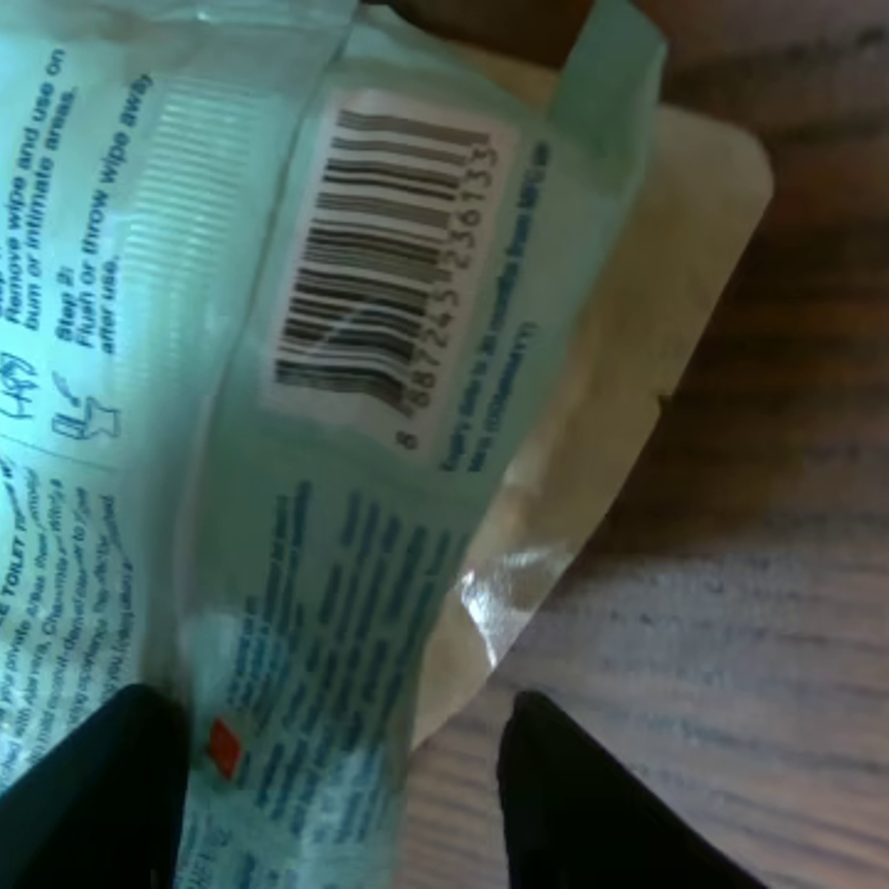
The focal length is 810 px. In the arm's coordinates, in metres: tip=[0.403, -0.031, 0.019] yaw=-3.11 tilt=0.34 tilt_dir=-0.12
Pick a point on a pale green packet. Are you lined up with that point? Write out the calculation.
Pale green packet: at (458, 198)
Going straight down, the gripper lands at: (323, 730)
Gap right in the image: about 0.013 m
Gap up in the image: about 0.062 m
Image right, in the arm's axes = (cos(yaw), sin(yaw)) = (cos(-3.11), sin(-3.11)) = (-1.000, -0.032)
Image up, in the arm's axes = (-sin(yaw), cos(yaw)) = (0.032, -1.000)
Move = gap right * image right + gap up * image up = 0.013 * (-1.000, -0.032) + 0.062 * (0.032, -1.000) = (-0.011, -0.062) m
Target = tip + move = (0.403, -0.031) + (-0.011, -0.062) = (0.392, -0.093) m
Distance to move = sqrt((-0.011)^2 + (-0.062)^2) = 0.063 m
Lined up (within 0.02 m)? 0.063 >= 0.02, so no
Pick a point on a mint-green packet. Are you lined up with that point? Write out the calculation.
Mint-green packet: at (225, 238)
Going straight down, the gripper lands at: (323, 730)
Gap right in the image: about -0.006 m
Gap up in the image: about 0.058 m
Image right, in the arm's axes = (cos(yaw), sin(yaw)) = (cos(-3.11), sin(-3.11)) = (-1.000, -0.032)
Image up, in the arm's axes = (-sin(yaw), cos(yaw)) = (0.032, -1.000)
Move = gap right * image right + gap up * image up = -0.006 * (-1.000, -0.032) + 0.058 * (0.032, -1.000) = (0.008, -0.058) m
Target = tip + move = (0.403, -0.031) + (0.008, -0.058) = (0.411, -0.089) m
Distance to move = sqrt(0.008^2 + (-0.058)^2) = 0.059 m
Lined up (within 0.02 m)? 0.059 >= 0.02, so no
